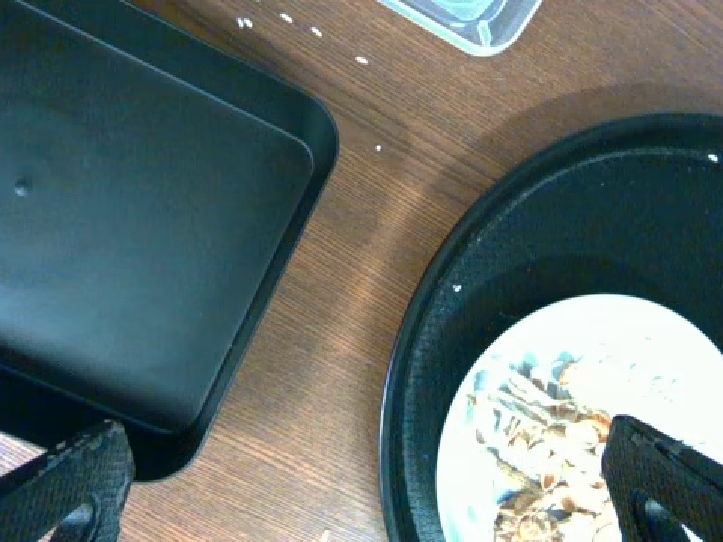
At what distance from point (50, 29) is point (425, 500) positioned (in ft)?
1.017

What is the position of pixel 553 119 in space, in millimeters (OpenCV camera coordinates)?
(113, -89, 284)

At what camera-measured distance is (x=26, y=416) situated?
0.722 ft

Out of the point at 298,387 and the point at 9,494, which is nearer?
the point at 9,494

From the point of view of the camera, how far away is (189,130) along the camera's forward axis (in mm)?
254

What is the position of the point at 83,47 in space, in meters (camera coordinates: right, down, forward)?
(-0.141, -0.114, 0.249)

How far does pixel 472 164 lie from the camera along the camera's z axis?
0.906 feet

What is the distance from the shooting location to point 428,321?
0.265m

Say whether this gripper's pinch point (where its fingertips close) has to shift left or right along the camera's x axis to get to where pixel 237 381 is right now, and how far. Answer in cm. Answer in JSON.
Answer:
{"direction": "left", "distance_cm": 6.6}

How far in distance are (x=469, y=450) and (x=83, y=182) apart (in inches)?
9.49

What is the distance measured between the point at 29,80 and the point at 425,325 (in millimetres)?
237

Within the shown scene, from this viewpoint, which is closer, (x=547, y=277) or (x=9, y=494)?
(x=9, y=494)

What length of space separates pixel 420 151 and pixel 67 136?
0.183 meters

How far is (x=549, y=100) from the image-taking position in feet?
0.931

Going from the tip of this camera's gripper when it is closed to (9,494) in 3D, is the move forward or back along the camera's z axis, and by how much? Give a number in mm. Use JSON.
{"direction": "back", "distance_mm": 29}

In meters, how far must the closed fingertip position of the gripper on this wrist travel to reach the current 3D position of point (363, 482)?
0.185

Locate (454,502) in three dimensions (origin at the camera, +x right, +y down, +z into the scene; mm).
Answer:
(48, 119, 251)

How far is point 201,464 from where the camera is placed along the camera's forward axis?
252mm

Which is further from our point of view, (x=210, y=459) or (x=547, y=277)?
(x=547, y=277)

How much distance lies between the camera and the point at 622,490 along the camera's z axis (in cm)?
8.8

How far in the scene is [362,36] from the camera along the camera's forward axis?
27.1 cm

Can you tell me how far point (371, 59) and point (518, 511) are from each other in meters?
0.258

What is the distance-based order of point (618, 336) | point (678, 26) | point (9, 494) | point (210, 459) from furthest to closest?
point (678, 26) > point (618, 336) > point (210, 459) > point (9, 494)

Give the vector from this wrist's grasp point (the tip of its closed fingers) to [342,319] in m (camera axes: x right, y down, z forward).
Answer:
(-0.011, -0.008, 0.168)

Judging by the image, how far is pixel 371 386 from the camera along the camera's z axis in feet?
0.867

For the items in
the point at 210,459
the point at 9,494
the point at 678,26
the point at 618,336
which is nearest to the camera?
the point at 9,494
